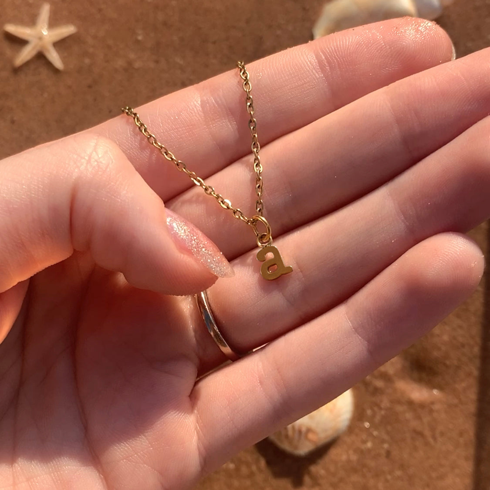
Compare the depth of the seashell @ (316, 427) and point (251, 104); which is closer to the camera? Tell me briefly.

Point (251, 104), by the look of it.

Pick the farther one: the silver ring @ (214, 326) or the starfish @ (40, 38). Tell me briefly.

the starfish

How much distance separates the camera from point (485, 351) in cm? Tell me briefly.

25.1 cm.

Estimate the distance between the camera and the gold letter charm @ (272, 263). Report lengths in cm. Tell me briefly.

Depth: 19.5 cm.

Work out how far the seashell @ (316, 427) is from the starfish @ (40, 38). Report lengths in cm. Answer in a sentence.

My estimate is 15.3 cm.

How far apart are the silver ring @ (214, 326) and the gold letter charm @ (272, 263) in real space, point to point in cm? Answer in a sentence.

It comes to 2.1 cm.

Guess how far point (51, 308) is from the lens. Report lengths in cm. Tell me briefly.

Roughly 19.6 cm.

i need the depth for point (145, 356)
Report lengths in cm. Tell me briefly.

Roughly 19.3 cm.

